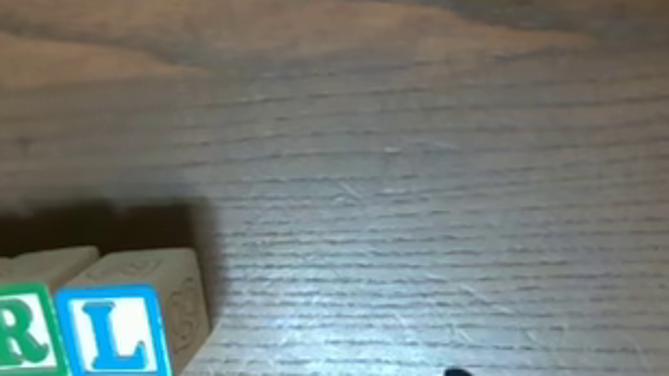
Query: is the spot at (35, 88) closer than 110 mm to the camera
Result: no
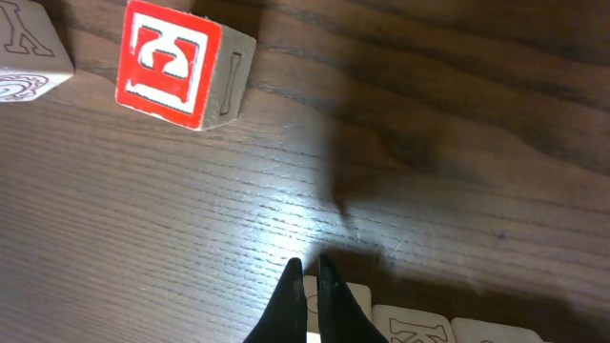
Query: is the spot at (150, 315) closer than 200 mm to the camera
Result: yes
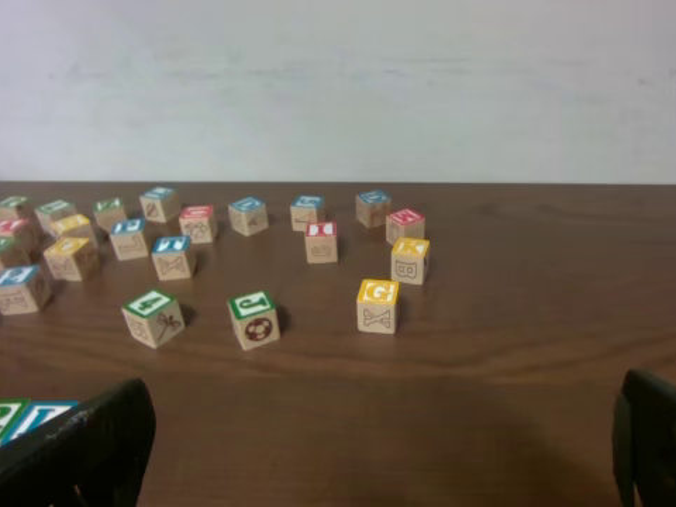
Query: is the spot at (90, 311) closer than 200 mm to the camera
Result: no
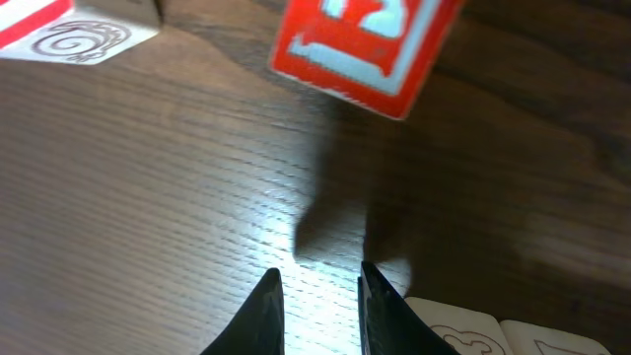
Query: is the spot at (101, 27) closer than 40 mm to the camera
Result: no
